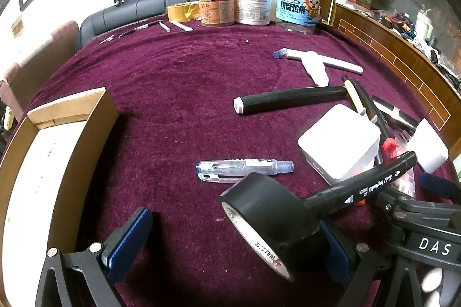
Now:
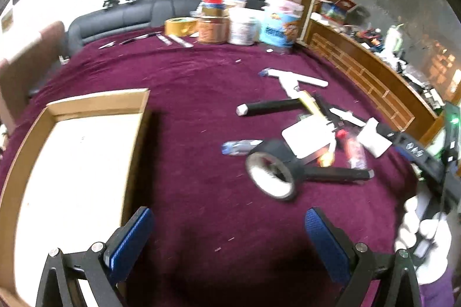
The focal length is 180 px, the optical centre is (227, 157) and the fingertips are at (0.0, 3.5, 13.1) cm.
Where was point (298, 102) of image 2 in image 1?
[327, 91]
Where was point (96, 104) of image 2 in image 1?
[63, 111]
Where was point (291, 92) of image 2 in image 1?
[316, 77]
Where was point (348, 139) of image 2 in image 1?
[398, 150]
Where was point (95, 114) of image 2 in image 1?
[66, 121]
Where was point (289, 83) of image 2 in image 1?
[314, 65]
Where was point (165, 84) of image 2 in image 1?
[148, 76]
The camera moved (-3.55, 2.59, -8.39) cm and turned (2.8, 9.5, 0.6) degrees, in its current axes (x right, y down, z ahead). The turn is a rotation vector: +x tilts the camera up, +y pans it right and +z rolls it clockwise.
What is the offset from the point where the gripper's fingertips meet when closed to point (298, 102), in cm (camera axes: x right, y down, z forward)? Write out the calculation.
Match in image 1: (327, 91)
Lens distortion: too large to triangulate
Depth by eye ≈ 27.7 cm
Right of the camera ≈ 11.9 cm
Down from the camera ≈ -9.3 cm
From the fingertips = (right, down, depth) − fingertips = (11.9, -9.3, 27.7) − (0.0, 3.5, 13.1) = (11.9, -12.8, 14.6) cm
Would the fingertips close on that exact spot? no
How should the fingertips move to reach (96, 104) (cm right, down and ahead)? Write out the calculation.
Match in image 1: (63, 111)
Lens distortion: too large to triangulate
Depth by eye ≈ 20.2 cm
Right of the camera ≈ -19.1 cm
Down from the camera ≈ -7.7 cm
From the fingertips = (right, down, depth) − fingertips = (-19.1, -7.7, 20.2) − (0.0, 3.5, 13.1) = (-19.1, -11.2, 7.1) cm
Would the fingertips close on that exact spot? no
